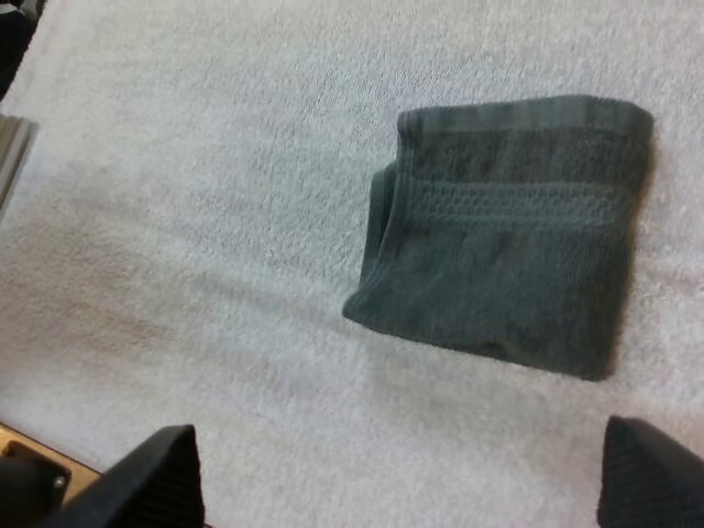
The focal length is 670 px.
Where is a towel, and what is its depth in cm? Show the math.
Pixel: (497, 253)
Endpoints: (371, 188), (629, 246)
Apparent span = √((629 − 371)² + (246 − 188)²) = 264 px
Real span ≈ 16.2 cm
Depth = focal length × real span / apparent span = 670 × 16.2 / 264 = 41.1 cm
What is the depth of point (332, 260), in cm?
44.5
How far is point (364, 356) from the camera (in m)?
0.415
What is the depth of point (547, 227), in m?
0.376
